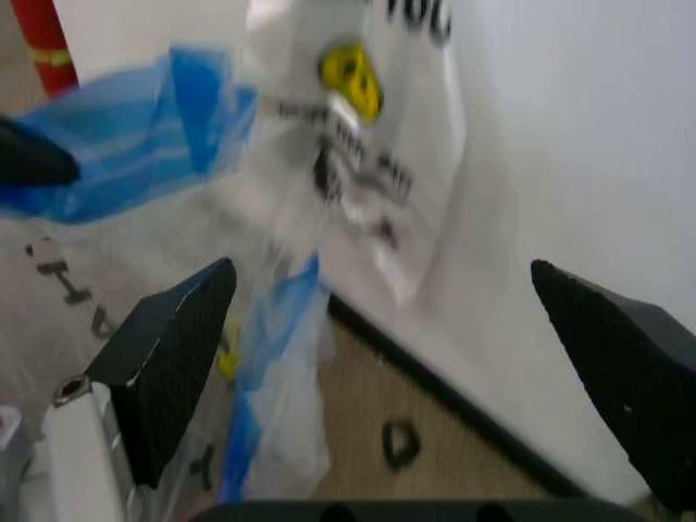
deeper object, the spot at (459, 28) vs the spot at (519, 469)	the spot at (519, 469)
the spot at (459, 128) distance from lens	34.7 cm
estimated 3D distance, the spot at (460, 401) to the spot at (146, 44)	73.7 cm
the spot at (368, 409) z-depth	59.9 cm
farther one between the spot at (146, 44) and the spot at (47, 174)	the spot at (146, 44)
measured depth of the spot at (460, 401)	58.7 cm
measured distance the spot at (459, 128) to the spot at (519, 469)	45.1 cm
